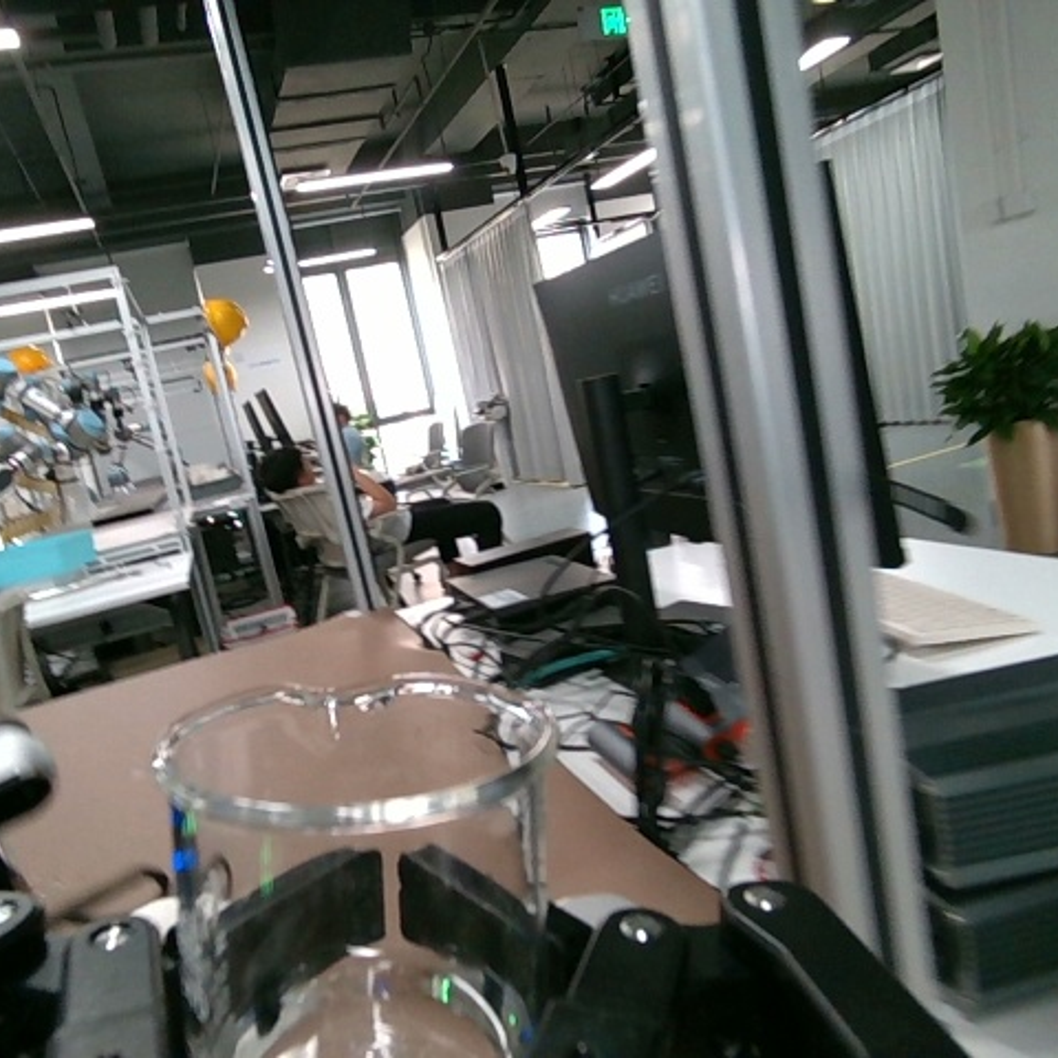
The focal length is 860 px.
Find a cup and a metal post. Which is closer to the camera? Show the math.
Cup: at (364, 827), depth ≈ 9.5 cm
Metal post: at (750, 258), depth ≈ 26.9 cm
Compare the depths: 9.5 < 26.9
Closer to the camera: cup
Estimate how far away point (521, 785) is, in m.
0.103
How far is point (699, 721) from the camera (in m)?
0.717
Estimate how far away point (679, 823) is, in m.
0.617
